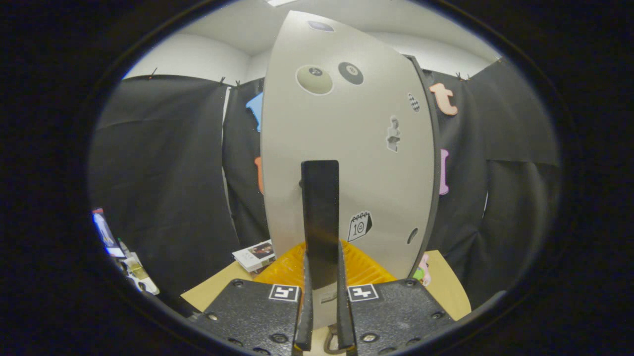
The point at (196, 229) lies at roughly 77.6 centimetres from the camera.
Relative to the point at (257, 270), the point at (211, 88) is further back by 21.9 centimetres.
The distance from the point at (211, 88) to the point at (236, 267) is 143.4 centimetres.
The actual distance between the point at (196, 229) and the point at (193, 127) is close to 79.7 centimetres.
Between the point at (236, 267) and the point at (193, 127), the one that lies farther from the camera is the point at (193, 127).
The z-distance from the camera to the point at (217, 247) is 87.0 centimetres.
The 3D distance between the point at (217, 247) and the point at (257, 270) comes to 55.7 centimetres.
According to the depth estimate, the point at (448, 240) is 79.8 centimetres from the camera.
